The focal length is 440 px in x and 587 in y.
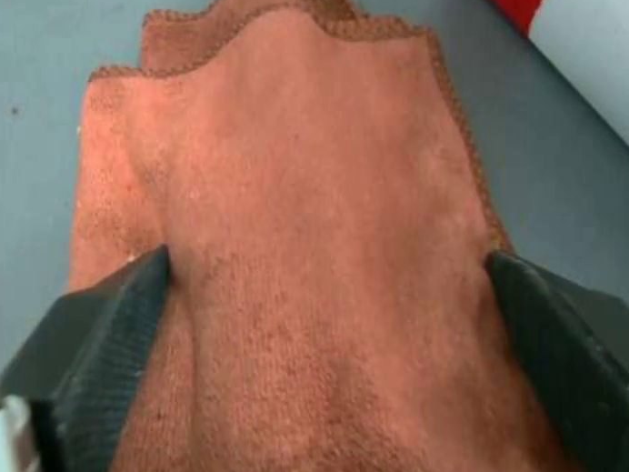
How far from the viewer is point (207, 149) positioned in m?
0.147

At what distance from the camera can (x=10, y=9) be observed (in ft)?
0.766

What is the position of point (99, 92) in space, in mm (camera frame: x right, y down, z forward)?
(-88, -44, 176)

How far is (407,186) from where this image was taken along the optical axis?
15.2cm

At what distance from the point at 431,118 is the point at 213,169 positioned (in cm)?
8.8

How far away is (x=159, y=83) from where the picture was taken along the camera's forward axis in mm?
179

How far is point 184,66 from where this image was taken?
0.608 feet

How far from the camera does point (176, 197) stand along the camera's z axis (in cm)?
14.0

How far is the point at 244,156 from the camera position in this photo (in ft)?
0.467

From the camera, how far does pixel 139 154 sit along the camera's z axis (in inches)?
6.29

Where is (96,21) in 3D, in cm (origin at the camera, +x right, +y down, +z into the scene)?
(-11.4, -8.4, 22.6)

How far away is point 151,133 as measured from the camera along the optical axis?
6.44 inches

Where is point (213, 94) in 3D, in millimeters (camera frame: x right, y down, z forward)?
(-38, -40, 165)
